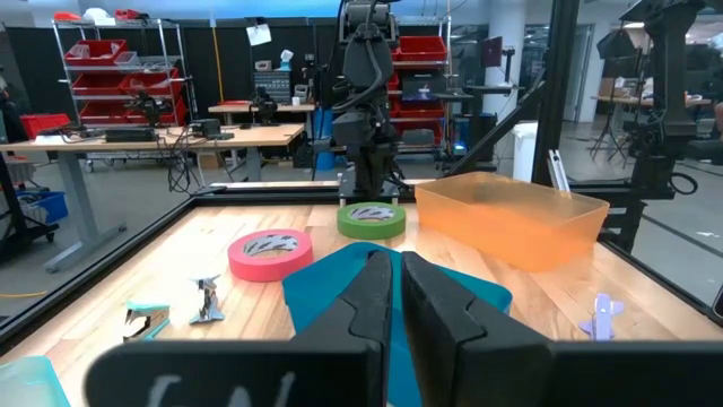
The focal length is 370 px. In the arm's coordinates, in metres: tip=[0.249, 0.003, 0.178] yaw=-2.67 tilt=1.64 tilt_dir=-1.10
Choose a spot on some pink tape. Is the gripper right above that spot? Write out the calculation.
Pink tape: at (254, 269)
Where the gripper would land: below the picture
Offset right in the picture ≈ -0.153 m
Offset up in the picture ≈ 0.327 m
Picture right, in the arm's axes = (cos(yaw), sin(yaw)) = (cos(-2.67), sin(-2.67)) = (-0.891, -0.454)
Picture up, in the arm's axes = (-sin(yaw), cos(yaw)) = (0.454, -0.891)
Move = offset right × picture right + offset up × picture up = -0.153 × (-0.891, -0.454) + 0.327 × (0.454, -0.891) = (0.285, -0.222) m
Goal = tip + move = (0.249, 0.003) + (0.285, -0.222) = (0.534, -0.219) m
Length of the move = √(0.285² + (-0.222)²) = 0.361 m
Lined up (within 0.02 m)? 0.361 ≥ 0.02, so no
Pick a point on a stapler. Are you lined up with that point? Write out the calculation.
Stapler: at (151, 311)
Where the gripper would land: below the picture
Offset right in the picture ≈ -0.249 m
Offset up in the picture ≈ 0.255 m
Picture right, in the arm's axes = (cos(yaw), sin(yaw)) = (cos(-2.67), sin(-2.67)) = (-0.891, -0.454)
Picture up, in the arm's axes = (-sin(yaw), cos(yaw)) = (0.454, -0.891)
Move = offset right × picture right + offset up × picture up = -0.249 × (-0.891, -0.454) + 0.255 × (0.454, -0.891) = (0.338, -0.114) m
Goal = tip + move = (0.249, 0.003) + (0.338, -0.114) = (0.587, -0.111) m
Length of the move = √(0.338² + (-0.114)²) = 0.357 m
Lined up (within 0.02 m)? 0.357 ≥ 0.02, so no
